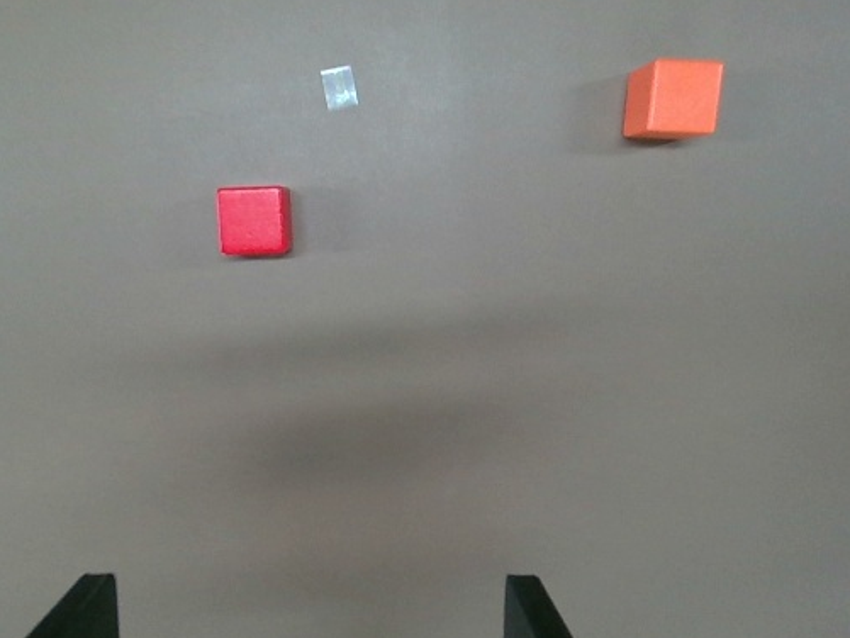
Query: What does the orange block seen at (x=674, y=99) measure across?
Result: It's about 6.5 cm across.
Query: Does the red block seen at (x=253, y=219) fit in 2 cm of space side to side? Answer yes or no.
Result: no
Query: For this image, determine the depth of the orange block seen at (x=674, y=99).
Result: It's 46.7 cm away.
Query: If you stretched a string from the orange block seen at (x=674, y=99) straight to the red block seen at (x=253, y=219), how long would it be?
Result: approx 31.6 cm
